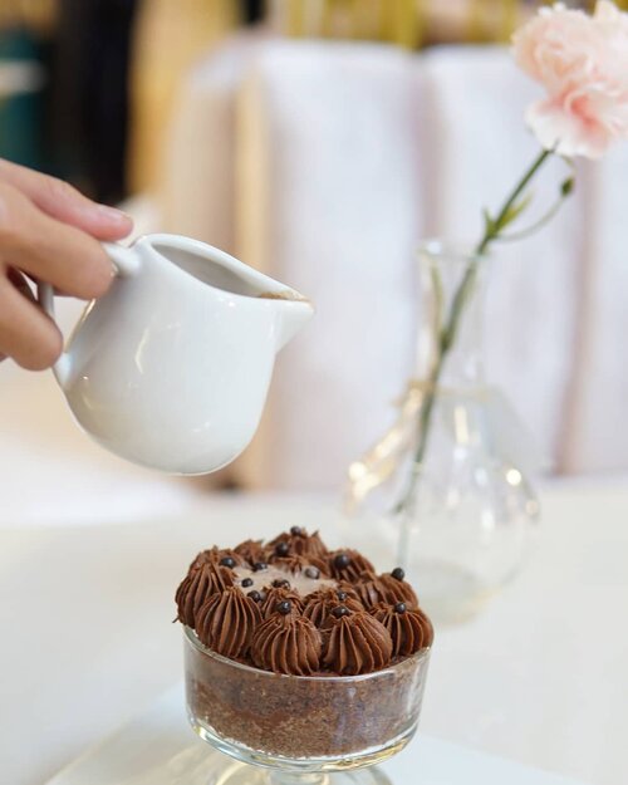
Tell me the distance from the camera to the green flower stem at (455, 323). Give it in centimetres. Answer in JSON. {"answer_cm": 75.2}
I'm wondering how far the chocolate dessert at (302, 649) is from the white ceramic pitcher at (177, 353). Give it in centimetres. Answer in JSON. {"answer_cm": 9.9}
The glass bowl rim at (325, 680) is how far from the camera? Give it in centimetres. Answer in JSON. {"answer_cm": 54.6}
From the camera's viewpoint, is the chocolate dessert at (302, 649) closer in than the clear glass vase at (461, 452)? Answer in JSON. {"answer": true}
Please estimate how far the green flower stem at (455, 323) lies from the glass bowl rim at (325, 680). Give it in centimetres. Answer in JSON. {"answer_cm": 24.3}
